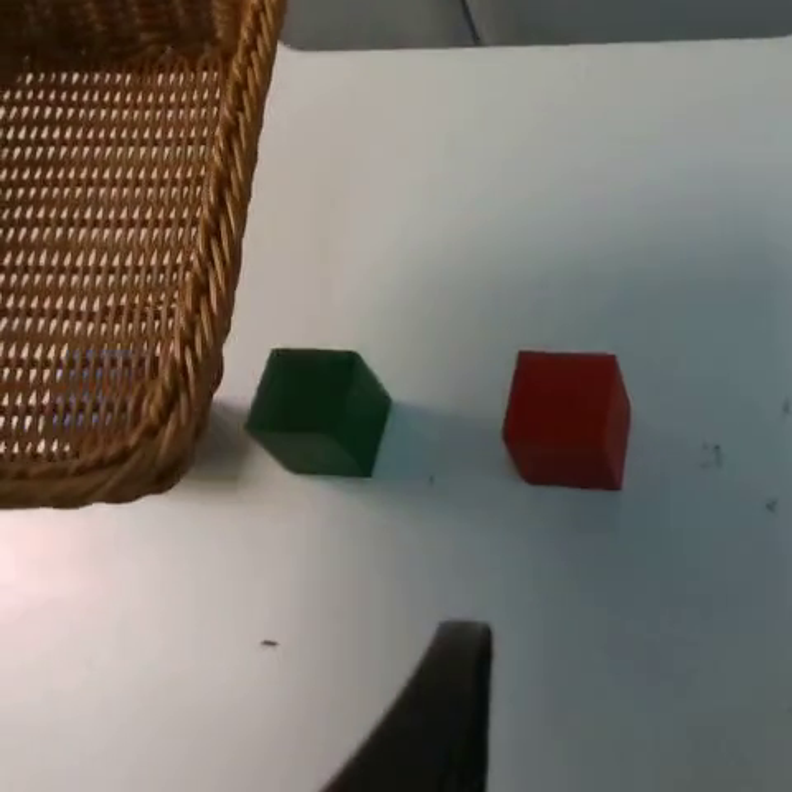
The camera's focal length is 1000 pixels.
the green cube at (320, 408) grasp width: 7cm
the wicker basket at (134, 98) depth from viewpoint: 44cm
Distance (the green cube at (320, 408), the wicker basket at (134, 98)): 16cm
